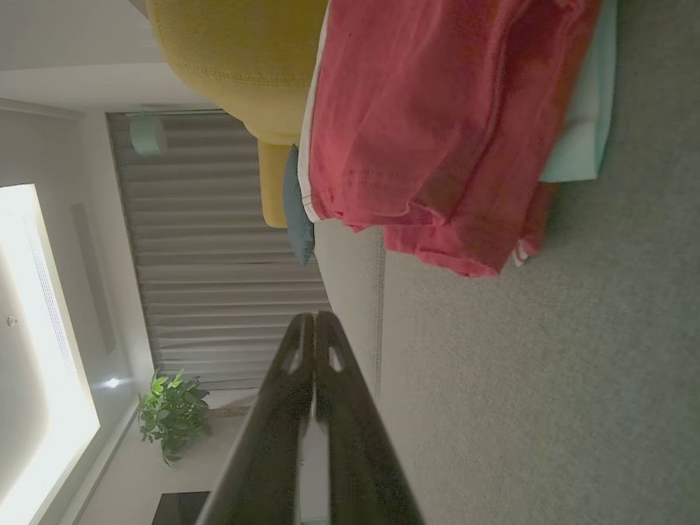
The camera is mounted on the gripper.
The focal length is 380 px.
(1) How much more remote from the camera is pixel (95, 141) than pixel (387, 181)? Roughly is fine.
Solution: In this image, pixel (95, 141) is behind pixel (387, 181) by roughly 3.15 meters.
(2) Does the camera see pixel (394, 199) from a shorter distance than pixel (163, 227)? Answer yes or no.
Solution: yes
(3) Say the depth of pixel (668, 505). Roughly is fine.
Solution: From the look of it, pixel (668, 505) is 0.12 meters from the camera.
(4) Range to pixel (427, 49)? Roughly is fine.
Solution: The camera depth at pixel (427, 49) is 0.15 meters.
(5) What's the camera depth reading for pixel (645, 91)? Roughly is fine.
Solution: Pixel (645, 91) is at a depth of 0.13 meters.
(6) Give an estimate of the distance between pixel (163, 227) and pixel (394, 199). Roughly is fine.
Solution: The distance of pixel (163, 227) from pixel (394, 199) is about 3.97 meters.
